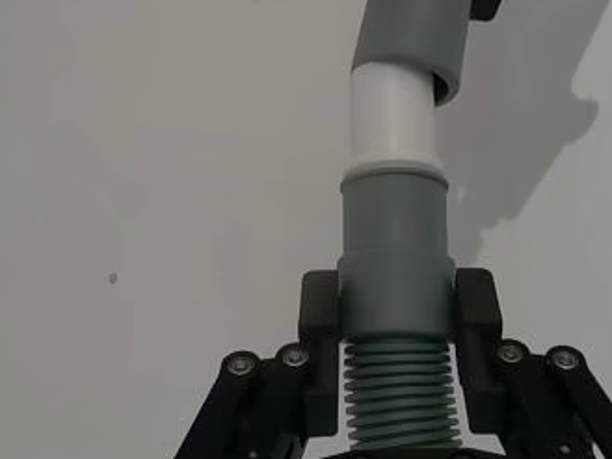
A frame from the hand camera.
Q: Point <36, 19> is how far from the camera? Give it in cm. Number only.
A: 41.8
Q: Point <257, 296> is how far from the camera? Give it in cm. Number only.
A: 33.6
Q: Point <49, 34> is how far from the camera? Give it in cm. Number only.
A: 41.1
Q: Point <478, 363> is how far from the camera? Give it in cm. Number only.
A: 14.9
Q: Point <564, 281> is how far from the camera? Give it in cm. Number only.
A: 27.4
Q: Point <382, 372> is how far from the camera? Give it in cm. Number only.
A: 15.6
